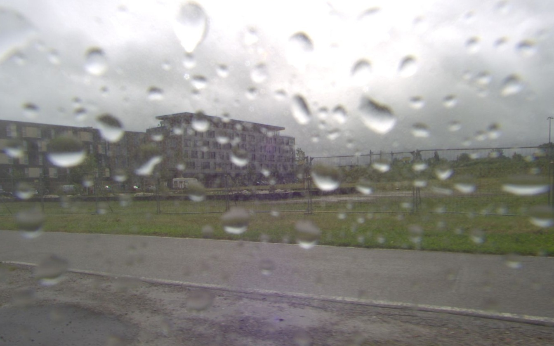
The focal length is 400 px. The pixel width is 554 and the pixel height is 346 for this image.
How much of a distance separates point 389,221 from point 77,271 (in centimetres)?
765

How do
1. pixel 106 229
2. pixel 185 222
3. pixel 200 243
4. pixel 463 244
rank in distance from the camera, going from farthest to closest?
pixel 185 222
pixel 106 229
pixel 200 243
pixel 463 244

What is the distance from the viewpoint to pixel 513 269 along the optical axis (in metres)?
5.56

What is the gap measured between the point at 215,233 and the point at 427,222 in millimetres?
5338

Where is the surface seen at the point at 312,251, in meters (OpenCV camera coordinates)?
(0.65, 1.38, 7.33)

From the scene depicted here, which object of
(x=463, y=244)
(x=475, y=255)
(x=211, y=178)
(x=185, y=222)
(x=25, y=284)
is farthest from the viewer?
(x=211, y=178)

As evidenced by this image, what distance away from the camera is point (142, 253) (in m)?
7.84

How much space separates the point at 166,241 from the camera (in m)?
8.95

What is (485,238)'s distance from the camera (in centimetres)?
771

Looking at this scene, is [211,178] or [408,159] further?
[211,178]

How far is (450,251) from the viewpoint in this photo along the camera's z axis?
6.89 metres

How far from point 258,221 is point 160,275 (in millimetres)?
6188

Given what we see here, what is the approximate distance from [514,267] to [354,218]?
5.98 meters

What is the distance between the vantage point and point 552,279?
505cm

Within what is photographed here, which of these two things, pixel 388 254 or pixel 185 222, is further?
pixel 185 222

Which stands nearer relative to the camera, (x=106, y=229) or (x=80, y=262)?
(x=80, y=262)

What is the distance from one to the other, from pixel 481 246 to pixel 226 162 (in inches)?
405

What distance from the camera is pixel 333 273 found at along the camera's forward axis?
580cm

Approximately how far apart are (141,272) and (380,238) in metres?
4.64

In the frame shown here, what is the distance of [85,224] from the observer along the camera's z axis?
41.2 feet

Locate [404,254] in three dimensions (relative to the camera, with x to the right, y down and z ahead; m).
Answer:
(2.16, 1.34, 6.83)

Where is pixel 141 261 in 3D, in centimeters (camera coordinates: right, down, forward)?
(-243, 153, 711)

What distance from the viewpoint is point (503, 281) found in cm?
500
